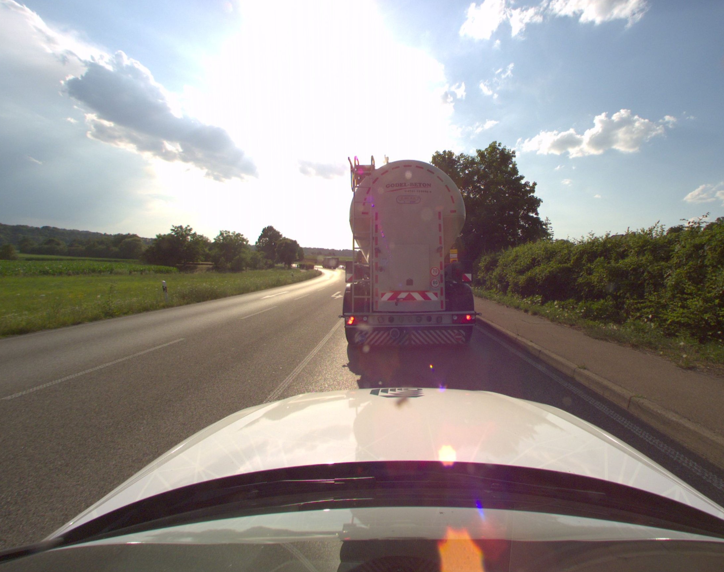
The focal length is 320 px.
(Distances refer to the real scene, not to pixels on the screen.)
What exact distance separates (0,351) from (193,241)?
7495 cm

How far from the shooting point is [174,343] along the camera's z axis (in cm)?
706

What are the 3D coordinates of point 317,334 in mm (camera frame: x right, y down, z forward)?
(-993, 1097, 7676)

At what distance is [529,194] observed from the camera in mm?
26728

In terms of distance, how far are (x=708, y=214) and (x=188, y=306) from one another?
16.7 m

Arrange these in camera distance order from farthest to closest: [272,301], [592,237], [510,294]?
1. [272,301]
2. [510,294]
3. [592,237]

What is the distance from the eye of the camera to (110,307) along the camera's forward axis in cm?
1123

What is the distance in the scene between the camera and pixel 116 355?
6129 millimetres

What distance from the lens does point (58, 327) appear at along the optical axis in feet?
30.7

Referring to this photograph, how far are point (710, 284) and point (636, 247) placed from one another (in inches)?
104

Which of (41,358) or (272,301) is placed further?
(272,301)

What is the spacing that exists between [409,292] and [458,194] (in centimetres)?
230

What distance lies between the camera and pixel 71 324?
9.70 m

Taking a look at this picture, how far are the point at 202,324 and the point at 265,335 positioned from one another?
2791mm

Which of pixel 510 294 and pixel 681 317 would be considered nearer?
pixel 681 317

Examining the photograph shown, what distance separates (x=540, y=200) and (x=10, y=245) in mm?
113785

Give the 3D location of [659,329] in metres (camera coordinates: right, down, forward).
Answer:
(5.80, 0.83, 5.75)

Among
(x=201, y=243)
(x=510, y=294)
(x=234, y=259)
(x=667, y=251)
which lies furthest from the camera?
(x=201, y=243)

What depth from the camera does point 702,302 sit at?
4903 mm

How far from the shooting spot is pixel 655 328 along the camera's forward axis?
17.2ft

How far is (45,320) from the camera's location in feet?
30.5

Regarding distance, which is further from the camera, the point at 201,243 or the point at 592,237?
the point at 201,243

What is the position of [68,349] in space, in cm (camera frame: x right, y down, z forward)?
(-554, 116, 675)
